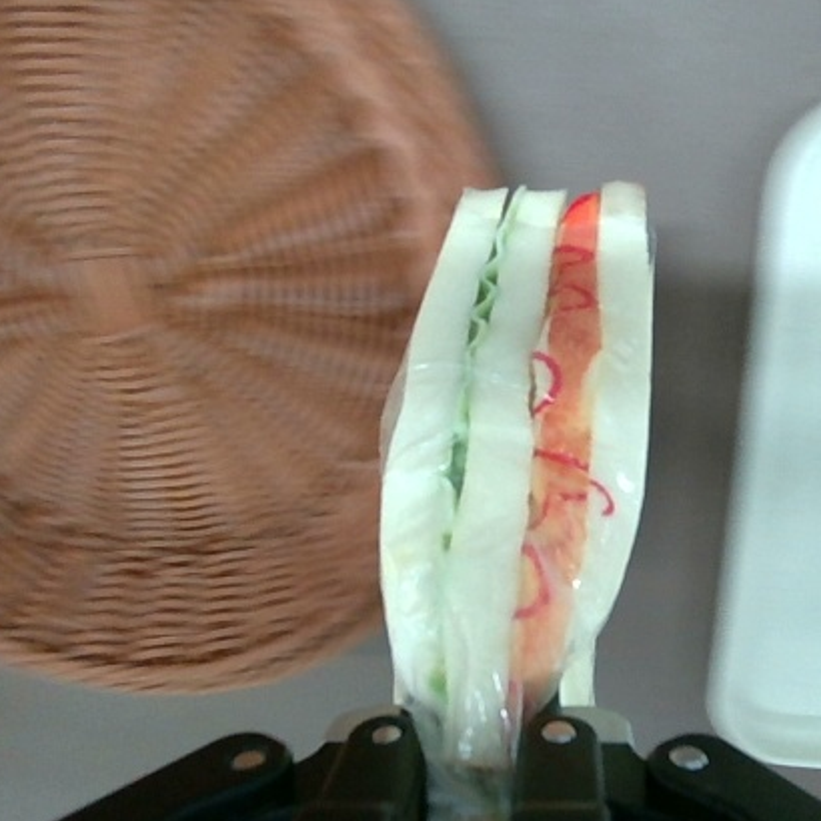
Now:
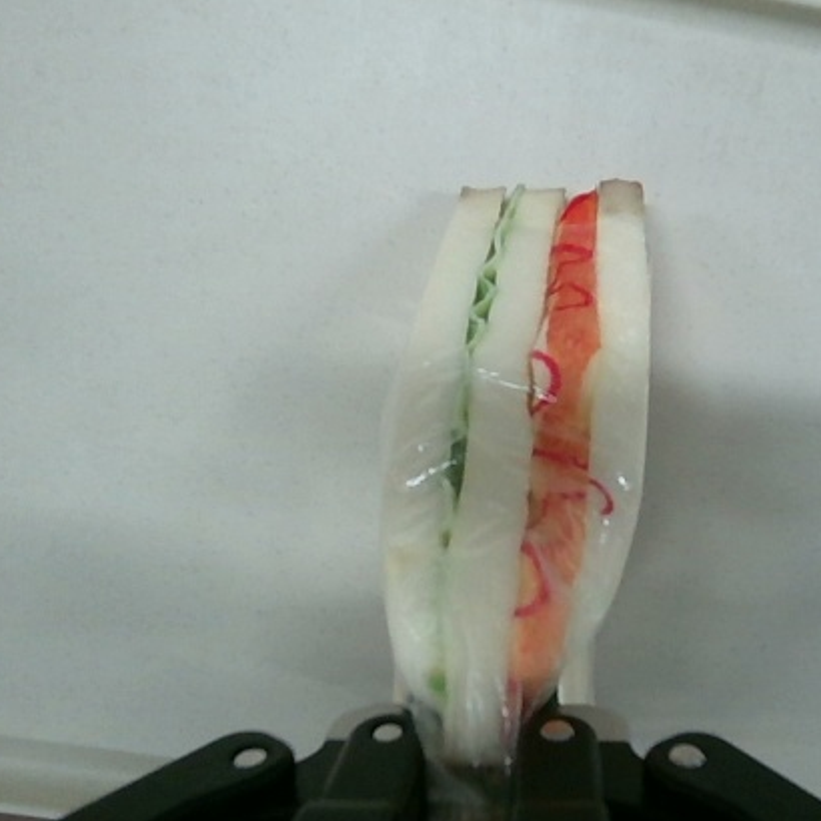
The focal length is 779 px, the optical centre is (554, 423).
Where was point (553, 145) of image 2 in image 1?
out of view
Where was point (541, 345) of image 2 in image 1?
moved
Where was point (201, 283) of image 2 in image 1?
out of view
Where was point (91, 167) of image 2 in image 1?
out of view
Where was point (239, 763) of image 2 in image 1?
on the gripper
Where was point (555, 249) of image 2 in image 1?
moved
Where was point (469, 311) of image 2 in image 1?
moved
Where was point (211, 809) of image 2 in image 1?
on the gripper
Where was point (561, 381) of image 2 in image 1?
moved
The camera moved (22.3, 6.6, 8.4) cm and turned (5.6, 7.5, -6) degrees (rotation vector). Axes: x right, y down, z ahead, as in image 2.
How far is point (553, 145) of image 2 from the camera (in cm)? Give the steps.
Match in image 1: out of view, so can't triangulate
Depth by eye ≈ 20.4 cm
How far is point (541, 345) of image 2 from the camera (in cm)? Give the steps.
Match in image 1: it moved, so can't triangulate
Depth by eye ≈ 14.8 cm
